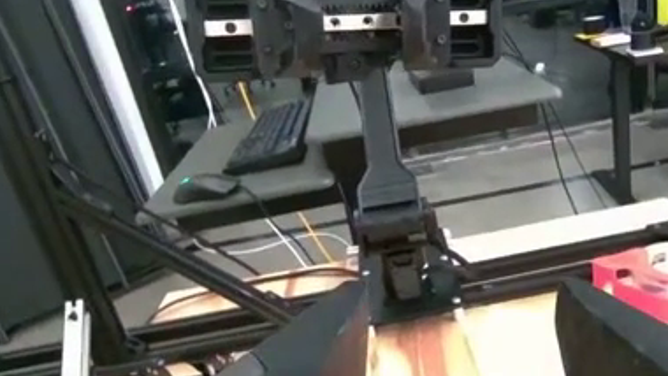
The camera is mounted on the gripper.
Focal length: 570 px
Could you estimate how far the spot at pixel 69,92 is from the camera? Answer in a sentence.
The estimated depth of the spot at pixel 69,92 from the camera is 3.19 meters.

distance the spot at pixel 653,180 and the spot at pixel 69,92
Answer in a sentence.
A straight line from the spot at pixel 653,180 to the spot at pixel 69,92 would be 3.08 meters long.

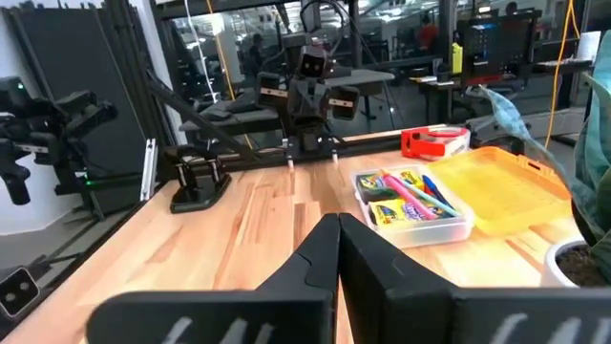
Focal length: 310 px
Could you estimate how far the spot at pixel 534,246 is from the camera? Answer in a sentence.
The estimated depth of the spot at pixel 534,246 from the camera is 0.36 meters.

distance the spot at pixel 547,261 and the spot at pixel 420,42
Answer in a sentence.
A straight line from the spot at pixel 547,261 to the spot at pixel 420,42 would be 3.83 meters long.

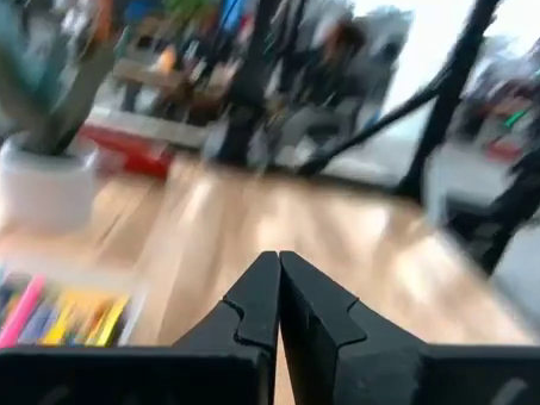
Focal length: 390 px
Could you estimate how far the spot at pixel 441,256 is from the camera? Answer in a sentence.
The estimated depth of the spot at pixel 441,256 from the camera is 0.60 meters.

distance the spot at pixel 477,392 and the spot at pixel 244,300
Answer in a sentence.
A straight line from the spot at pixel 477,392 to the spot at pixel 244,300 would be 0.04 meters long.

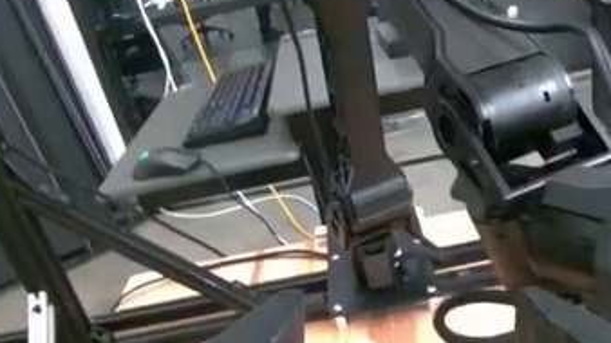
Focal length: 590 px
Could you estimate how far the spot at pixel 554,331 is from the camera? Answer in a sentence.
The estimated depth of the spot at pixel 554,331 from the camera is 0.08 meters.

distance the spot at pixel 413,136 and the spot at pixel 84,80
Answer in a sentence.
A straight line from the spot at pixel 413,136 to the spot at pixel 84,80 would be 1.86 meters long.

